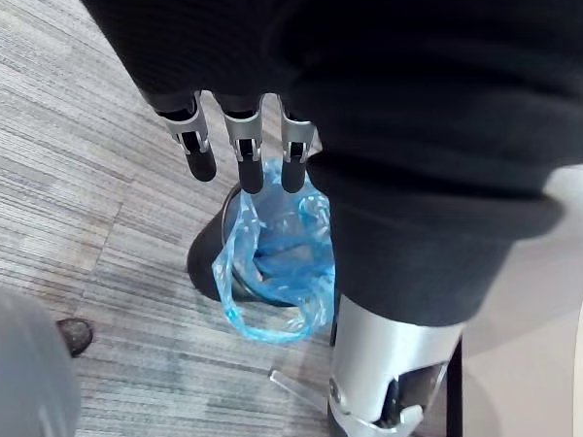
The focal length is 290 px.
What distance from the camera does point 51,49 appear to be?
0.55 m

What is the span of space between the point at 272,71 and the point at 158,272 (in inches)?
21.68

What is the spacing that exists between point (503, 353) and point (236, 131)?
3.436 feet

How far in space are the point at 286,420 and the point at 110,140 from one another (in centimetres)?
66.2

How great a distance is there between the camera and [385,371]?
8.2 centimetres

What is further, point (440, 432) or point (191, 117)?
point (440, 432)

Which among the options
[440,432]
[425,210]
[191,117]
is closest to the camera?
[425,210]

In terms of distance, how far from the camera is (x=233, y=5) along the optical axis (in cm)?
6.3

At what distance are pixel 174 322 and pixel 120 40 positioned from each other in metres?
0.56

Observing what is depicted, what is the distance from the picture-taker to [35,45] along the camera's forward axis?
1.777 feet

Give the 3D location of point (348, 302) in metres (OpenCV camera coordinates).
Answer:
(0.016, 0.024, 0.084)

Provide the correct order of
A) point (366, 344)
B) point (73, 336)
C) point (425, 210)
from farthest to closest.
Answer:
point (73, 336)
point (366, 344)
point (425, 210)

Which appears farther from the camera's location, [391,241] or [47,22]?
[47,22]

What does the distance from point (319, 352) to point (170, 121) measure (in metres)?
0.68

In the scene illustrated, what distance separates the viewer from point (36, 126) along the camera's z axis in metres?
0.51

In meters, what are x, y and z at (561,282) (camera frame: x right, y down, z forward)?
(0.755, 0.178, 0.782)

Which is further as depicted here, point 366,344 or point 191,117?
point 191,117

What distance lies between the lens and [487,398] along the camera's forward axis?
2.683ft

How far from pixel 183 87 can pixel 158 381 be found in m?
0.57

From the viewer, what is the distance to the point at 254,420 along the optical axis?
0.58 meters

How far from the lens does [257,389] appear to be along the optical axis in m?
0.60

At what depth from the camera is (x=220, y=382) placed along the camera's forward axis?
56.8 centimetres

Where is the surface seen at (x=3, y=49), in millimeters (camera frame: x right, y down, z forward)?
(-483, -285, 516)
